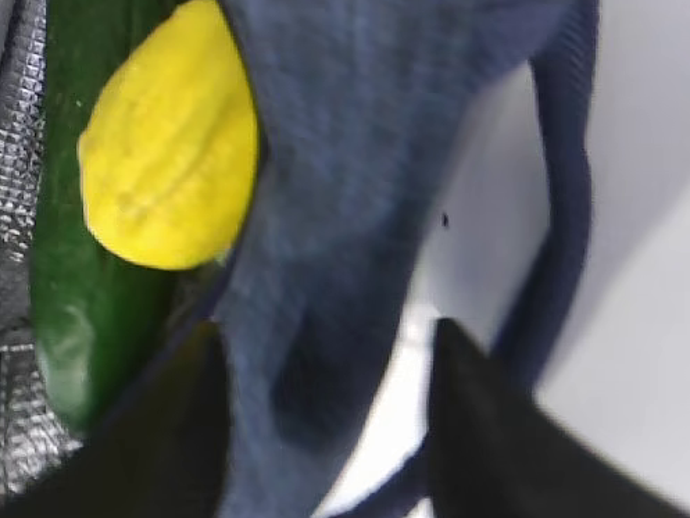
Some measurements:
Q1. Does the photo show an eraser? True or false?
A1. False

